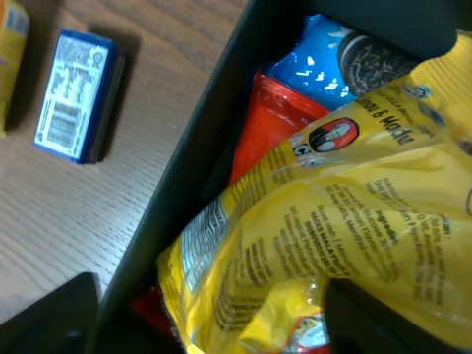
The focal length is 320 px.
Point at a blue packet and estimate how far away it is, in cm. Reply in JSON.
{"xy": [340, 63], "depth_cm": 13.2}
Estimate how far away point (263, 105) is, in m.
0.147
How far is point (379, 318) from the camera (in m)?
0.070
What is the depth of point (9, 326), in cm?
6.2
